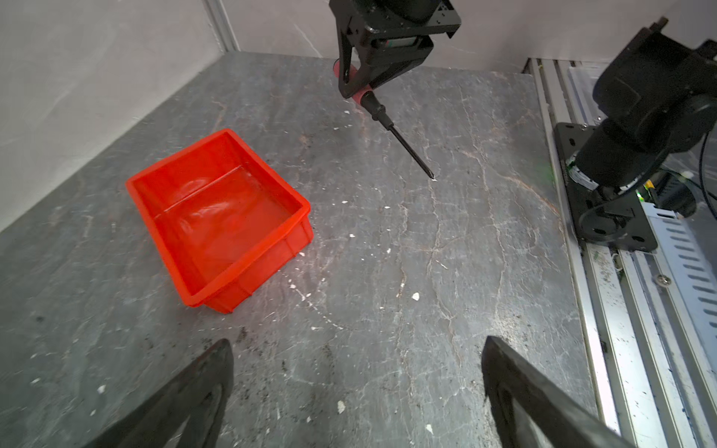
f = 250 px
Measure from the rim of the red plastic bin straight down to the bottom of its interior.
6.0 cm.
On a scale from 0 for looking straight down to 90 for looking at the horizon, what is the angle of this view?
36°.
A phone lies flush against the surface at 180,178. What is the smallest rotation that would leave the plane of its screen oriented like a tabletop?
90°.
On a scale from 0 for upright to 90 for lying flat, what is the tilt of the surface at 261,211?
87°.
